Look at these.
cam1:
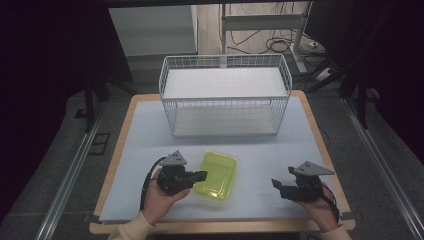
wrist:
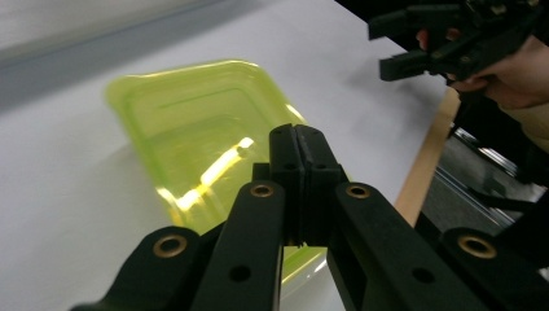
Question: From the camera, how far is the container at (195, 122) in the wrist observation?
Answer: 9.2 in

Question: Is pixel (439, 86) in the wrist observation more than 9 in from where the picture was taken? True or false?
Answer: true

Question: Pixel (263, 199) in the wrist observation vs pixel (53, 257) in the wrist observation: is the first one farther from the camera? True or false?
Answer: false

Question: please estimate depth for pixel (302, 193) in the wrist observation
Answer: 3.3 in

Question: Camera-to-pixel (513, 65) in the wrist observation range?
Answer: 10.2 in

